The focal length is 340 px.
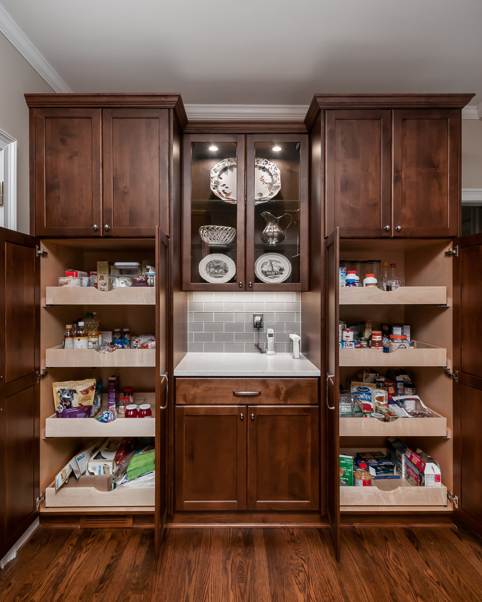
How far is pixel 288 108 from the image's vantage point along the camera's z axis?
2414 mm

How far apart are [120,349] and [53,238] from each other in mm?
764

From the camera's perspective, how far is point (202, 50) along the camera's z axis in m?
1.91

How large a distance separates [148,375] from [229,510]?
1.03 meters

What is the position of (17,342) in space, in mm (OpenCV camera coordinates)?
(-1174, 216, 1783)

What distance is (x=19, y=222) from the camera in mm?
1922

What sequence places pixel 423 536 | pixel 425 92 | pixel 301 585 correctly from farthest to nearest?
pixel 425 92, pixel 423 536, pixel 301 585

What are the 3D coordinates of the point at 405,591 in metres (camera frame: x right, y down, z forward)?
(0.78, 1.37, 1.60)

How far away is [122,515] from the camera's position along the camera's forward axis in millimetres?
2031

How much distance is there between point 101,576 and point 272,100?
2.99 meters

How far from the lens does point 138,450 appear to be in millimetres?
2258

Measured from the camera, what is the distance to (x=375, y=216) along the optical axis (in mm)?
2012

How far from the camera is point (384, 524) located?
6.68ft

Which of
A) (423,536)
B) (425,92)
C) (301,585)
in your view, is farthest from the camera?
(425,92)

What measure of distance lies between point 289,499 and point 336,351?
3.26ft

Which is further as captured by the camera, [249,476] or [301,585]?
[249,476]

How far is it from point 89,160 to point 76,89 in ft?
2.52

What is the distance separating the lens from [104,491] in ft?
6.66

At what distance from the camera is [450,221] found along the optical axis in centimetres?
201

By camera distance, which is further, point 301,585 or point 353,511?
point 353,511

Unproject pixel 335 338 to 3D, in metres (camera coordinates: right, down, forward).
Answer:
(0.48, 0.19, 1.75)

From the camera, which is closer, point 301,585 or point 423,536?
point 301,585

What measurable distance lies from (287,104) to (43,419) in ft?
8.58
